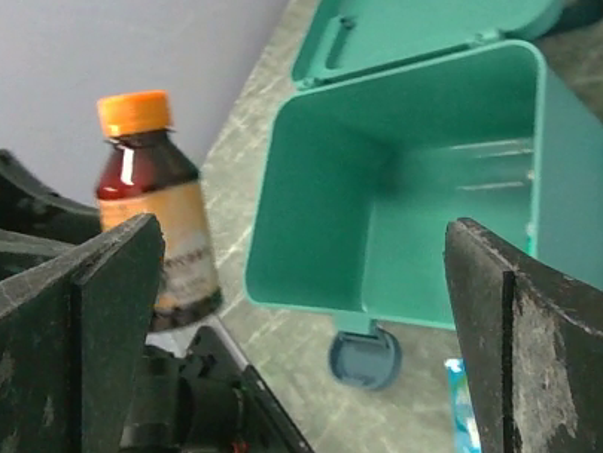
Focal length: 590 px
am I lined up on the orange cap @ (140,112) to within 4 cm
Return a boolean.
False

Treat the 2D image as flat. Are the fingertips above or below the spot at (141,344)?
Above

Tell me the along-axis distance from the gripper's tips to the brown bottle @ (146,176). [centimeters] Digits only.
6.3

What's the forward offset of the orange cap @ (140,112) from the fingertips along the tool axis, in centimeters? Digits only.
8.6

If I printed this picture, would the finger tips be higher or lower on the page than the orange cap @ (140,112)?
Lower

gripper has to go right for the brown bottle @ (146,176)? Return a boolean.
False

